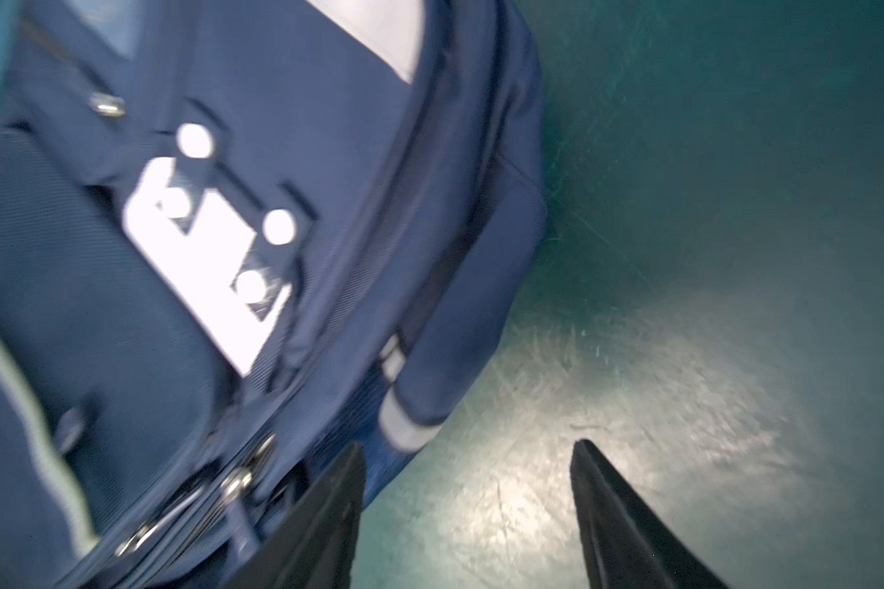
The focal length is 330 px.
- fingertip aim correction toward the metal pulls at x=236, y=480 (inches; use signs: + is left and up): (4, -2)
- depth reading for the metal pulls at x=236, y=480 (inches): 6
